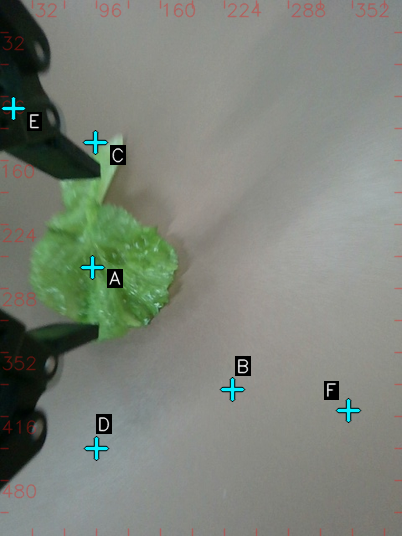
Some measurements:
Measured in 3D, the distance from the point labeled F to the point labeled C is 296 millimetres.
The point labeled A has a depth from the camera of 270 millimetres.
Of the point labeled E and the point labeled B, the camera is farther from the point labeled B.
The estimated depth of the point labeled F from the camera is 236 millimetres.
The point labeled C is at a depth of 283 millimetres.
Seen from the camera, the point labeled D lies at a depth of 275 millimetres.
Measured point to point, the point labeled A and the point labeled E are 192 millimetres apart.
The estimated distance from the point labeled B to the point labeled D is 130 millimetres.
